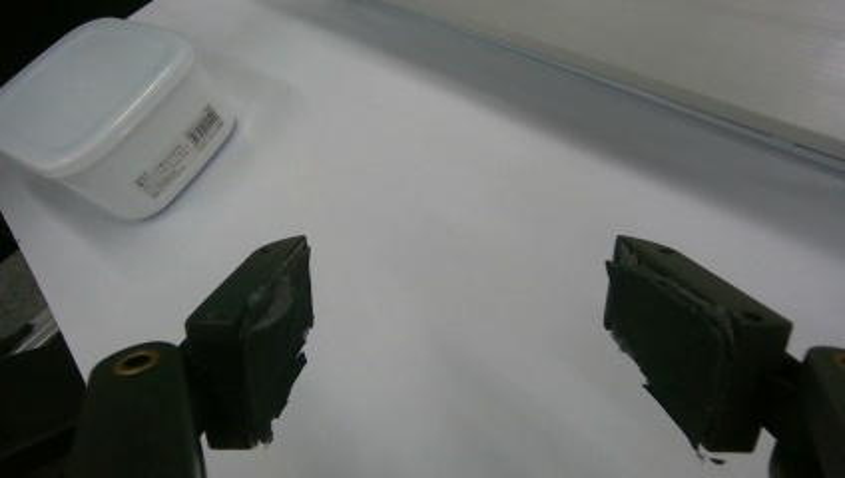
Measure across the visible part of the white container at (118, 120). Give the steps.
Physical size ≈ 12.9 cm
Opposite edges: (31, 64), (208, 156)
Size in pixels = √((208 - 31)² + (156 - 64)²) = 199 px
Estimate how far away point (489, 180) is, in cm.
23.5
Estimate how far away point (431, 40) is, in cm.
30.4
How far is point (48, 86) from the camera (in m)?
0.26
